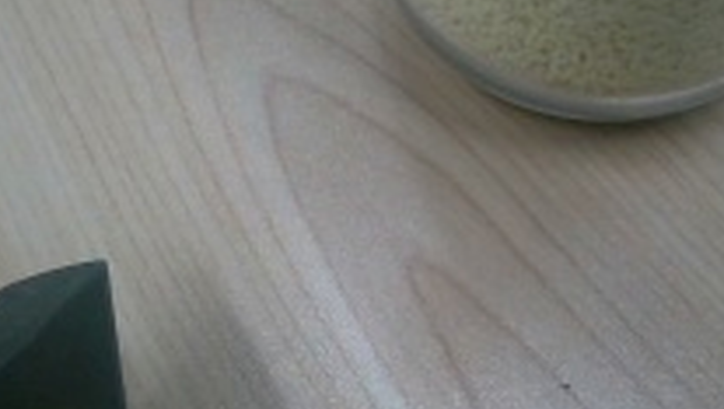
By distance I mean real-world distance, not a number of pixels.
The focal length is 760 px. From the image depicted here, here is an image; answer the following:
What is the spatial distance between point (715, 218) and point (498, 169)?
26mm

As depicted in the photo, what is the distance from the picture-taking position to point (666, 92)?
0.083 metres

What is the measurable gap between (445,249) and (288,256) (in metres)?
0.018

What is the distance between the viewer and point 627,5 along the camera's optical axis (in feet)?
0.240

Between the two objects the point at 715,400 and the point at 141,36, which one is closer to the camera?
the point at 715,400

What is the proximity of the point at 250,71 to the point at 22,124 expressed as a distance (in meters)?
0.029

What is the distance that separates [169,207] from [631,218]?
0.054 metres

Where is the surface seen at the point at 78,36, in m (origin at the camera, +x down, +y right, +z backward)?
(-0.022, -0.038, -0.105)

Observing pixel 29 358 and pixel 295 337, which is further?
pixel 295 337

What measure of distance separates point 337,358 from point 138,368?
0.83 inches

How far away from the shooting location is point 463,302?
82 millimetres

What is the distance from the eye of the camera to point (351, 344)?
0.081m

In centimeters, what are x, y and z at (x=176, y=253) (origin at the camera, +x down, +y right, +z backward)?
(0.6, -2.1, -8.8)

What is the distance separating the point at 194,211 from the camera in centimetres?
9.1

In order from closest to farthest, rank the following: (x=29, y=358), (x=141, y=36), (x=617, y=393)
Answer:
(x=29, y=358) < (x=617, y=393) < (x=141, y=36)

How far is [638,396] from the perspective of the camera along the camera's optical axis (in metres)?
0.076

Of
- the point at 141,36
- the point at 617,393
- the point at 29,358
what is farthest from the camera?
the point at 141,36

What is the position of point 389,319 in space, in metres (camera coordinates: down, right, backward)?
(0.013, 0.003, -0.082)

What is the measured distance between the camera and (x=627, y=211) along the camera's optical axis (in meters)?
0.087

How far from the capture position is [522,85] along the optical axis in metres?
0.087

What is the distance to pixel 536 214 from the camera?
0.087 meters

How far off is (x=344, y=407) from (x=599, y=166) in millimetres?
41

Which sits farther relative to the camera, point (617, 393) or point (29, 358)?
point (617, 393)
